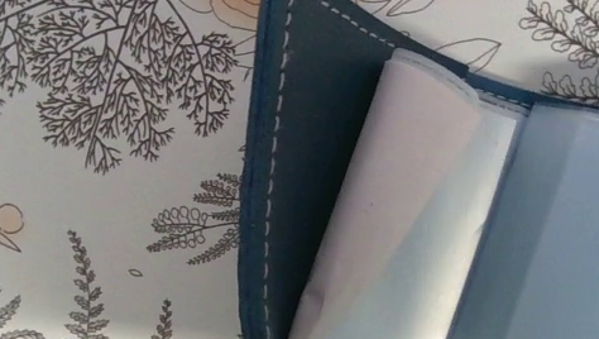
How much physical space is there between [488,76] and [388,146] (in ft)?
0.142

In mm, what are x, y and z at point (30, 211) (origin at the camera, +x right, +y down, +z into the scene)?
(-64, 10, 127)

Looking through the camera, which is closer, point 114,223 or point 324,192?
point 324,192

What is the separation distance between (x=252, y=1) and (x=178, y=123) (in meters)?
0.032

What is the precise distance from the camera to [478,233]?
0.434 feet

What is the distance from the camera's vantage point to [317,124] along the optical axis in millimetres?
96

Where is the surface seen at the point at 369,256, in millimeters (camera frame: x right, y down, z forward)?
(12, 15, 93)

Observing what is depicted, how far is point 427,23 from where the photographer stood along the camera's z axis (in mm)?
125

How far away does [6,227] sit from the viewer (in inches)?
4.98

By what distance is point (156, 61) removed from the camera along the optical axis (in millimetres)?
125

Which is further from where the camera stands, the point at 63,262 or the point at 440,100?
the point at 63,262

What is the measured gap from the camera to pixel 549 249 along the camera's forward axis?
0.408 feet

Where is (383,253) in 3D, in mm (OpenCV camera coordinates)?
(14, 14, 94)

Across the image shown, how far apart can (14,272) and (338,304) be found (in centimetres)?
8.4

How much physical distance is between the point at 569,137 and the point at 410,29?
4.2 cm

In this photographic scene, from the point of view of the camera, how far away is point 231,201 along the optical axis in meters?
0.127

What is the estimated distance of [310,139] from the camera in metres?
0.094

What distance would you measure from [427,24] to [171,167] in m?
0.066

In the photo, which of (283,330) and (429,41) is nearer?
(283,330)

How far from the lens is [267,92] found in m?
0.087

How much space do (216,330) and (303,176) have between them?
0.055 meters
